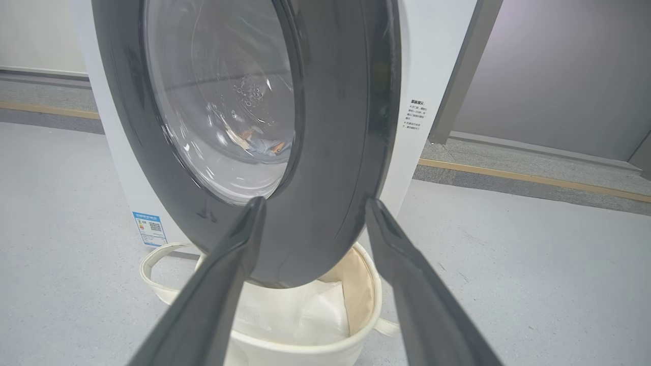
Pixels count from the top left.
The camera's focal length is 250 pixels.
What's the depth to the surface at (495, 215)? 1.043 m
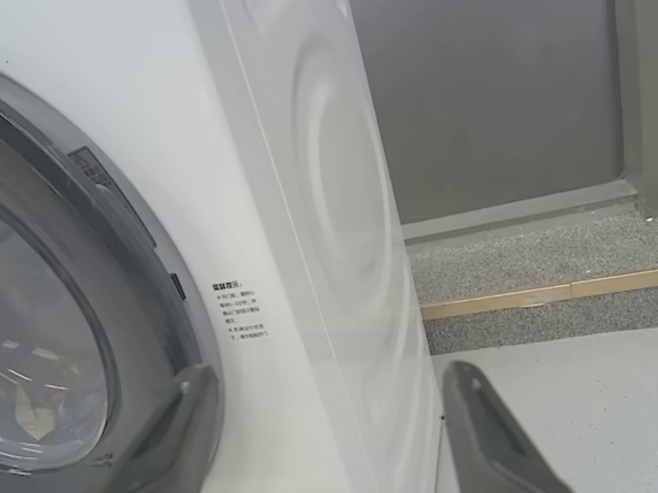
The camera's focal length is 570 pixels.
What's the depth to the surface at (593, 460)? 0.782 m
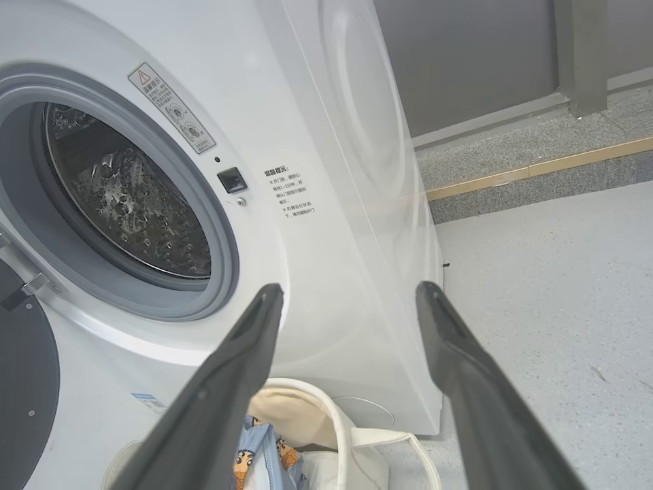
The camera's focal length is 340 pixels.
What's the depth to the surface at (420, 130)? 1.167 m
